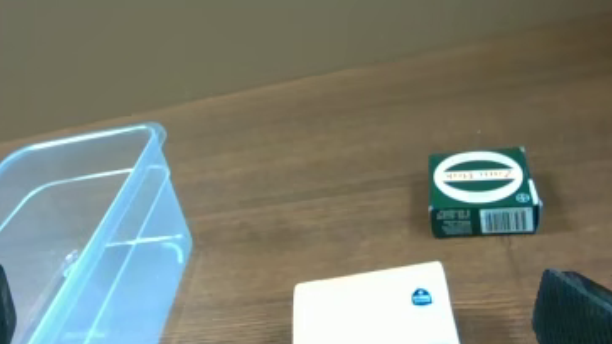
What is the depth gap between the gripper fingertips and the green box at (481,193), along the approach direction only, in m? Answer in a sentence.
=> The gripper's remaining advance to be level with the green box at (481,193) is 0.222 metres.
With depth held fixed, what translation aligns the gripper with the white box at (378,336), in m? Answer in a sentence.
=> The planar move that aligns the end effector with the white box at (378,336) is 0.041 metres to the right and 0.138 metres down.
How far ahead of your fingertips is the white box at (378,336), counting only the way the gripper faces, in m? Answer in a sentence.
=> The forward offset of the white box at (378,336) from the gripper's fingertips along the approach axis is 0.114 metres.
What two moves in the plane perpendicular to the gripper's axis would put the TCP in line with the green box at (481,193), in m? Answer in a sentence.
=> Move the gripper 0.122 metres to the right and 0.132 metres down.
